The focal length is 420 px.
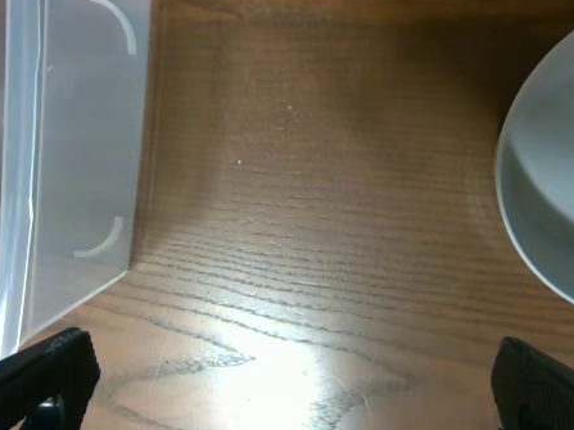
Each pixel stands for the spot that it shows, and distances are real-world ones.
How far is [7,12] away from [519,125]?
277mm

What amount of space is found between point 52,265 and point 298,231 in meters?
0.152

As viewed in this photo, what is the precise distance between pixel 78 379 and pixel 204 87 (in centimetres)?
16.5

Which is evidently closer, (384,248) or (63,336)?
(63,336)

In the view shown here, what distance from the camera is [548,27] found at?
185 millimetres

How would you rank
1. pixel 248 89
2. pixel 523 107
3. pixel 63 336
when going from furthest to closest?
pixel 248 89
pixel 523 107
pixel 63 336

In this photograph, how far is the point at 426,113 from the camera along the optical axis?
0.200 m

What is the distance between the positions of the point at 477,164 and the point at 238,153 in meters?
0.119

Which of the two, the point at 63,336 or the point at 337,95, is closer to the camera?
the point at 63,336

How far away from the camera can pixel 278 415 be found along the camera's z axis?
23.9cm

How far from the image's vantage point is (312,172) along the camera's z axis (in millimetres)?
215

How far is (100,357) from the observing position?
0.256 metres

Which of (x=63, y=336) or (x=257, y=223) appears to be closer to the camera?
(x=63, y=336)

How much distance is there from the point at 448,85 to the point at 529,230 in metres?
0.077

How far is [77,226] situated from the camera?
0.797ft

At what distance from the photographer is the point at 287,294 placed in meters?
0.227

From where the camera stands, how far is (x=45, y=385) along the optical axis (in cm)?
7.8

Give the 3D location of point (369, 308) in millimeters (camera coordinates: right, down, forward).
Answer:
(43, 49, 220)

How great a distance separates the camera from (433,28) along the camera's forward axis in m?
0.194

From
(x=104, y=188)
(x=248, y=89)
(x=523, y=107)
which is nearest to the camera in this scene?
(x=523, y=107)

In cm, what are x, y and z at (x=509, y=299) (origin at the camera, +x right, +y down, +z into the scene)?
(11.0, 4.2, 20.6)

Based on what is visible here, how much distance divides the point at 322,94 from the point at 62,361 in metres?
0.166

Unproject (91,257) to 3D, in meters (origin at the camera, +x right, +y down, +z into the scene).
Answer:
(-0.115, 0.025, 0.244)
